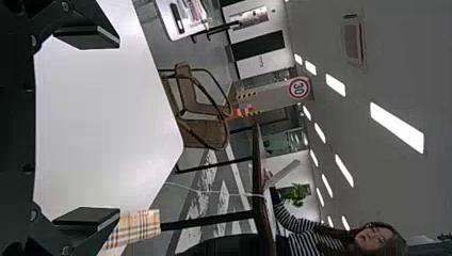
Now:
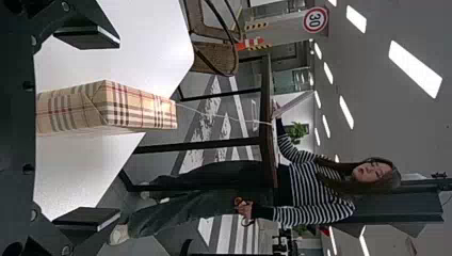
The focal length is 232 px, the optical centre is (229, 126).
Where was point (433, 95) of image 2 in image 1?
[420, 151]
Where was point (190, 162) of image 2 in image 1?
[187, 238]
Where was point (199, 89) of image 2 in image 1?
[195, 160]
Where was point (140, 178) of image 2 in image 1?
out of view
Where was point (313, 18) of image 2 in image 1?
[297, 87]
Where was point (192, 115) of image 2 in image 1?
[188, 187]
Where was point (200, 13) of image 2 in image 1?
[194, 92]
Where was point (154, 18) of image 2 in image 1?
[146, 124]
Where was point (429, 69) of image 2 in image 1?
[410, 127]
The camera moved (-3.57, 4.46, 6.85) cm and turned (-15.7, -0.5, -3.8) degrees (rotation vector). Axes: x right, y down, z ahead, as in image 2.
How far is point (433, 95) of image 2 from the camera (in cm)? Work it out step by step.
Same point in image 1: (420, 151)
Lens distortion: small
Without the rotation = (420, 151) rotated by (15.7, 0.5, 3.8) degrees = (424, 100)
Parallax in x = 424 - 433 = -9 px, too small to triangulate
Depth by eye ~ 256.2 cm
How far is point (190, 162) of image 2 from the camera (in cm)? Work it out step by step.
Same point in image 1: (187, 238)
Lens distortion: small
Without the rotation = (187, 238) rotated by (15.7, 0.5, 3.8) degrees = (188, 165)
Parallax in y = 165 - 162 = 3 px, too small to triangulate
Depth by eye ~ 243.4 cm
